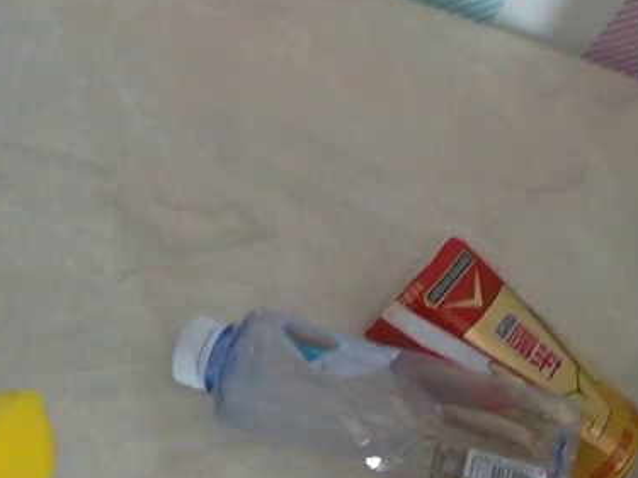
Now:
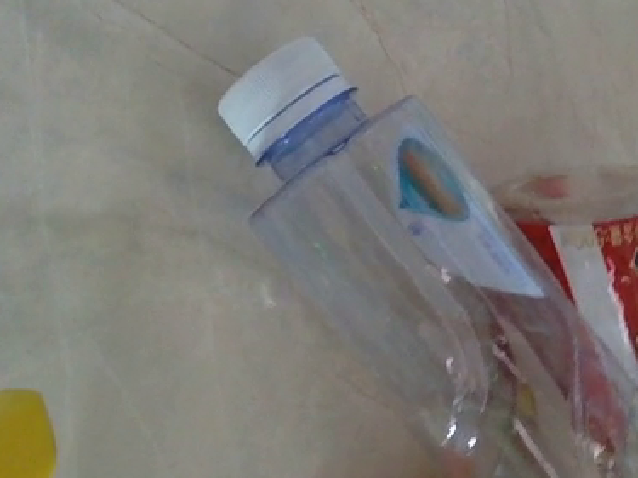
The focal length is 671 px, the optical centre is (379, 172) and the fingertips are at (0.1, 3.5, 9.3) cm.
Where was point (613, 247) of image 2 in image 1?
[411, 303]
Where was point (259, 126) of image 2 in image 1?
[193, 374]
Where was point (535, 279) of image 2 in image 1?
[390, 349]
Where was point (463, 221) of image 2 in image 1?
[339, 347]
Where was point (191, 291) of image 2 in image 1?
out of view
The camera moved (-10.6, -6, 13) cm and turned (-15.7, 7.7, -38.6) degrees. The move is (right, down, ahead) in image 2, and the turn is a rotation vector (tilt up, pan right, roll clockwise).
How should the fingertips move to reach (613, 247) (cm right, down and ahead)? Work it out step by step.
Match in image 1: (411, 303)
Lens distortion: small
Without the rotation = (411, 303) rotated by (15.7, -7.7, 38.6) degrees = (299, 93)
Parallax in x = 299 - 613 = -314 px
Pixels from centre = 299 - 379 = -80 px
Depth = (focal length * move right - pixels from centre * move ahead) / parallax = (671 * (-10.6) - (-80) * 13) / (-314) = (-7112.6 - (-1040)) / (-314) = -6072.6 / (-314) = 19.3 cm
Right of the camera = (x - centre x) * depth / focal length = (613 - 379) * 19.3 / 671 = 6.7 cm
Down from the camera = (y - centre y) * depth / focal length = (247 - 172) * 19.3 / 671 = 2.2 cm
Offset = (right, down, depth) - fingertips = (6.7, 2.2, 19.3) - (0.1, 3.5, 9.3) = (6.6, -1.3, 10.0) cm
Between the fingers? no
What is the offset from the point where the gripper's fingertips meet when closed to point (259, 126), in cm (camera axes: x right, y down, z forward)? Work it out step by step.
Match in image 1: (193, 374)
Lens distortion: small
Without the rotation = (193, 374) rotated by (15.7, -7.7, 38.6) degrees = (72, 9)
Parallax in x = 72 - 259 = -187 px
Pixels from centre = 72 - 379 = -307 px
Depth = (focal length * move right - pixels from centre * move ahead) / parallax = (671 * (-10.6) - (-307) * 13) / (-187) = (-7112.6 - (-3991)) / (-187) = -3121.6 / (-187) = 16.7 cm
Right of the camera = (x - centre x) * depth / focal length = (259 - 379) * 16.7 / 671 = -3.0 cm
Down from the camera = (y - centre y) * depth / focal length = (126 - 172) * 16.7 / 671 = -1.1 cm
Offset = (right, down, depth) - fingertips = (-3.0, -1.1, 16.7) - (0.1, 3.5, 9.3) = (-3.1, -4.6, 7.4) cm
Between the fingers? no
